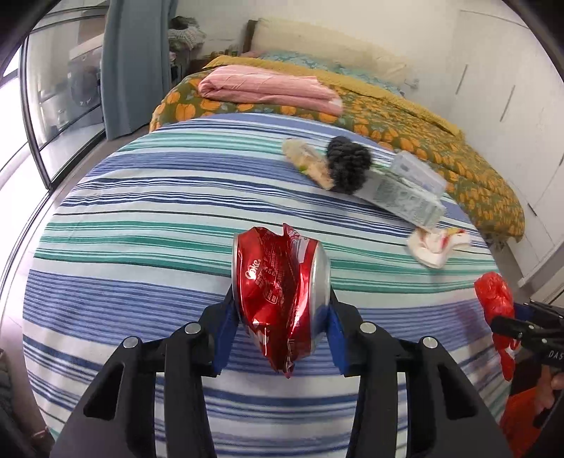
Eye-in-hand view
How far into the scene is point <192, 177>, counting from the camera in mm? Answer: 226
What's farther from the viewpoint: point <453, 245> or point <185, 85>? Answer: point <185, 85>
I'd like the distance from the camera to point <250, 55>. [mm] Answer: 1462
